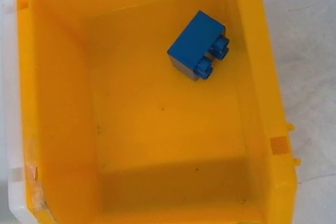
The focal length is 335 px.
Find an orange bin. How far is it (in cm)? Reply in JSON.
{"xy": [60, 123], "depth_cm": 19.5}
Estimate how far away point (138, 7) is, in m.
0.240
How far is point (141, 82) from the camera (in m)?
0.232
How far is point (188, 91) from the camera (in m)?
0.222
